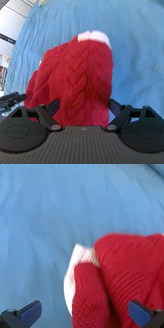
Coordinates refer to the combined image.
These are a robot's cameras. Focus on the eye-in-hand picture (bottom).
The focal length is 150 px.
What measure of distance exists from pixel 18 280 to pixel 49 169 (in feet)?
1.428

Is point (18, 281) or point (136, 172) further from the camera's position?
point (136, 172)

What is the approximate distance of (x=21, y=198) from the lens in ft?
1.298

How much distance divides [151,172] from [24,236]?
0.651m

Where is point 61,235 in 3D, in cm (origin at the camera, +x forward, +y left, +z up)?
(33.3, 4.7, 2.5)

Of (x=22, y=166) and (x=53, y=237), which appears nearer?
(x=53, y=237)

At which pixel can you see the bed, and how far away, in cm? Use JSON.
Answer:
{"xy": [27, 220], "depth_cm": 35.1}

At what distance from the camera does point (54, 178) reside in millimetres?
469

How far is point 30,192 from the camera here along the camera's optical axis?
416mm

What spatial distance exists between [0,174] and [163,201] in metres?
0.615

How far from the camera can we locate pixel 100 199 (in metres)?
0.415

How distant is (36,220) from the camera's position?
0.355m

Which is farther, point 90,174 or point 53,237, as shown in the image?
point 90,174

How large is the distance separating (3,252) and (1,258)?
15 mm

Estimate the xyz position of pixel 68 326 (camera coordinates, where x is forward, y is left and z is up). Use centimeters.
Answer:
(21.6, 2.4, -12.9)

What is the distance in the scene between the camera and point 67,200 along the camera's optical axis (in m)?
0.401

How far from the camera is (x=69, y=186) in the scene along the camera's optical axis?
444 millimetres

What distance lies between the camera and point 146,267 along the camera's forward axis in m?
0.191
